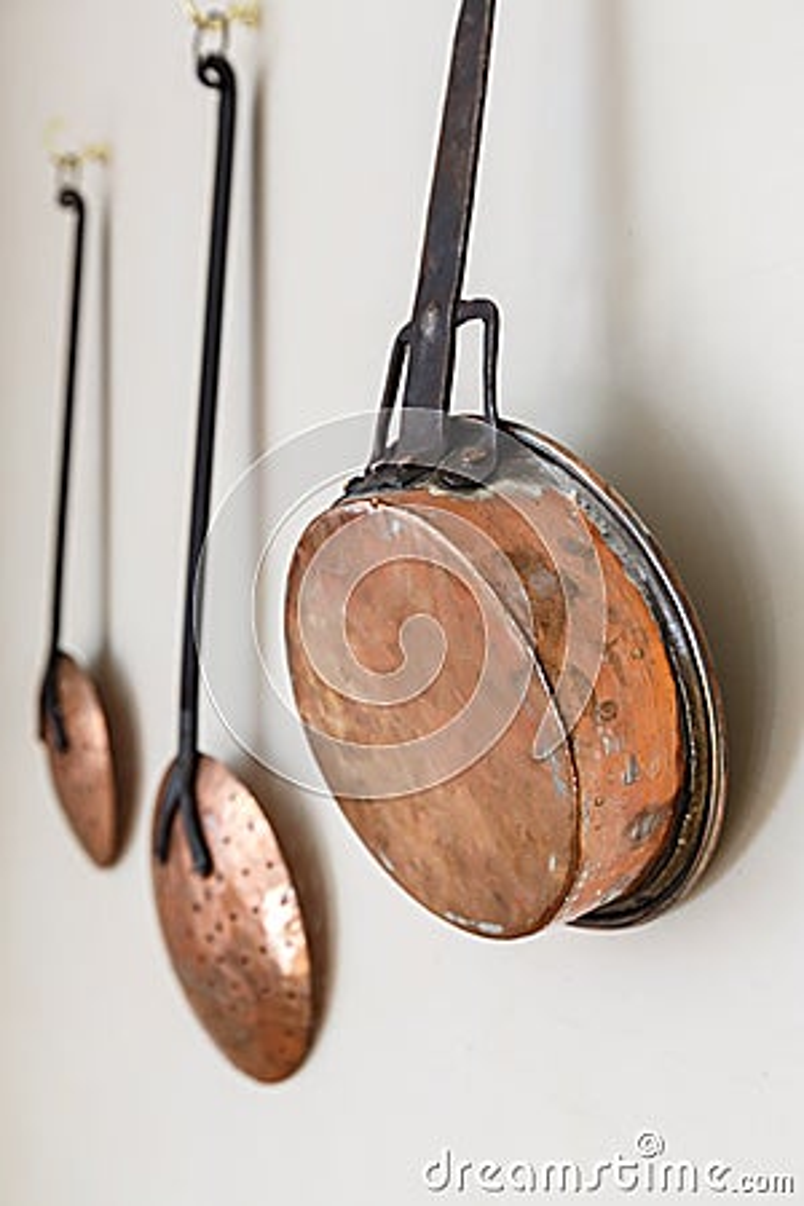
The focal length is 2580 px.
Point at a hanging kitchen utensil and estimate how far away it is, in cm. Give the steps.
Location: (202, 797)
Edge pixels: (218, 17), (242, 1070)
Size in the image = √((242 − 218)² + (1070 − 17)²) = 1053 px
True size ≈ 55.5 cm
Distance from the camera = focal length × true size ÷ size in the image = 2580 × 55.5 ÷ 1053 = 136.0 cm
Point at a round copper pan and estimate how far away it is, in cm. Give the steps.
Location: (507, 633)
Edge pixels: (389, 494), (641, 917)
Size in the image = √((641 − 389)² + (917 − 494)²) = 492 px
True size ≈ 19.6 cm
Distance from the camera = focal length × true size ÷ size in the image = 2580 × 19.6 ÷ 492 = 102.8 cm
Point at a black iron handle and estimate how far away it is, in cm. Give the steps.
Location: (205, 489)
Edge pixels: (196, 866), (221, 54)
Size in the image = √((221 − 196)² + (866 − 54)²) = 812 px
True size ≈ 44.1 cm
Distance from the camera = focal length × true size ÷ size in the image = 2580 × 44.1 ÷ 812 = 140.1 cm
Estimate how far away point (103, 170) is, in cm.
161.1
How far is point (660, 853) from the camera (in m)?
1.035
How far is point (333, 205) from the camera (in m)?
1.312
